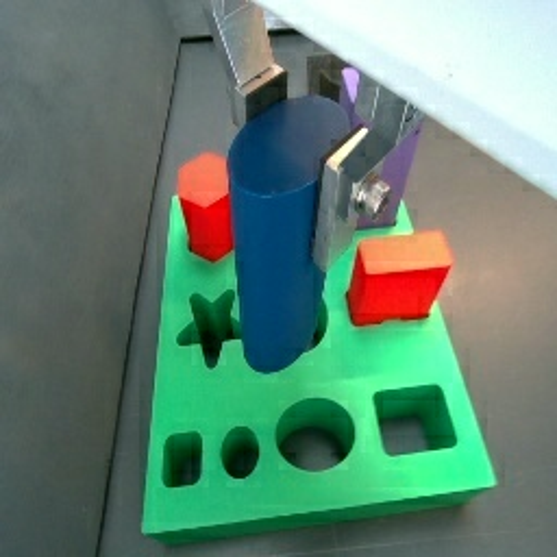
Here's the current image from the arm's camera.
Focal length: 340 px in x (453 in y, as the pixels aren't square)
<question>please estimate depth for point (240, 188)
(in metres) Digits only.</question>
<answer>0.121</answer>
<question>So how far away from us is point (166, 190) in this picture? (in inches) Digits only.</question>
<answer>16.7</answer>
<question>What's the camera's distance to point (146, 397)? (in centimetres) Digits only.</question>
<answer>30.5</answer>
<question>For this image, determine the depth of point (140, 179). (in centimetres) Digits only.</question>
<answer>40.4</answer>
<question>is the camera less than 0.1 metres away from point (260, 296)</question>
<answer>No.</answer>
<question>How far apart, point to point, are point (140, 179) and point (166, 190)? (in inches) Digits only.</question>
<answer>1.3</answer>
